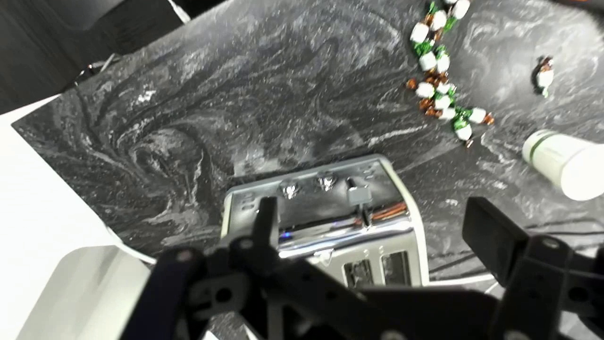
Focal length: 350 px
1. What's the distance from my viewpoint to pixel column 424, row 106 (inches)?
23.0 in
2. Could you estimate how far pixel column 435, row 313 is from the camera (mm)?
87 mm
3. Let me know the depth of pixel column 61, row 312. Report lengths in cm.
94.6 cm
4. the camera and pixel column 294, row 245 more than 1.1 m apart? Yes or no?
no
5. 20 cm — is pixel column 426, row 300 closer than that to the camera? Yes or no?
yes
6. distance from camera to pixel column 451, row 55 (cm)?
55.6 cm
